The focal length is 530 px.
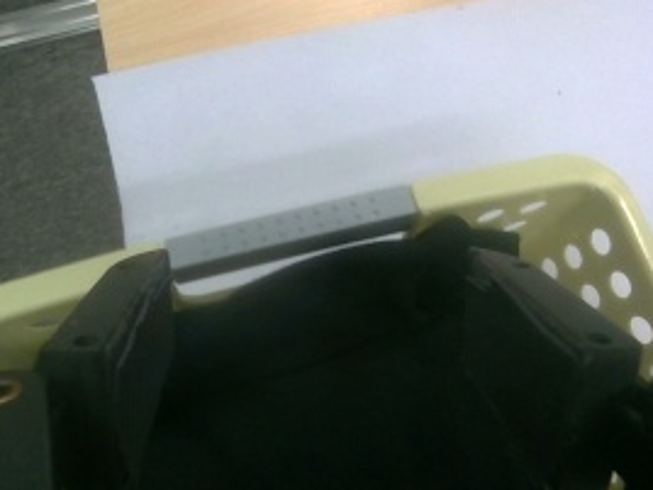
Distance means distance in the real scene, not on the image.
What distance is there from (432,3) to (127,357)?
31.2cm

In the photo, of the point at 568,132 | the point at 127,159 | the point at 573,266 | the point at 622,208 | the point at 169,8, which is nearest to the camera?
the point at 622,208

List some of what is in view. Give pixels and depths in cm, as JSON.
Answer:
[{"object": "black cloth", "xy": [335, 403], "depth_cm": 22.1}]

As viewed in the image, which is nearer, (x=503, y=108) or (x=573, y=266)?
(x=573, y=266)

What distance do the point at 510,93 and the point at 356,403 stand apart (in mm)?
176

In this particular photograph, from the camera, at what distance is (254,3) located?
12.37 inches

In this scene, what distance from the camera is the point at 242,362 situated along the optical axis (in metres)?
0.212

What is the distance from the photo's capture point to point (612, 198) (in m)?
0.175

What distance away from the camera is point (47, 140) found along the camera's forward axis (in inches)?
38.28

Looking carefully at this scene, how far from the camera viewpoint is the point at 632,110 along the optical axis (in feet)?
0.944

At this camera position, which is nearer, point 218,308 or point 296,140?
point 218,308

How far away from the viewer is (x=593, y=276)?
189 millimetres

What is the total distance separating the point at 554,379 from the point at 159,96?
23.9cm

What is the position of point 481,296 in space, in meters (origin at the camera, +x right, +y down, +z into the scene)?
(0.028, 0.009, 0.099)

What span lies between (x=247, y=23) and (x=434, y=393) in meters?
0.229

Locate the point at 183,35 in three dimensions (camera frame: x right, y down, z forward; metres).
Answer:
(-0.084, -0.122, 0.303)

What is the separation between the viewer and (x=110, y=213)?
94.0 cm

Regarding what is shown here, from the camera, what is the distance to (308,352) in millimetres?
217
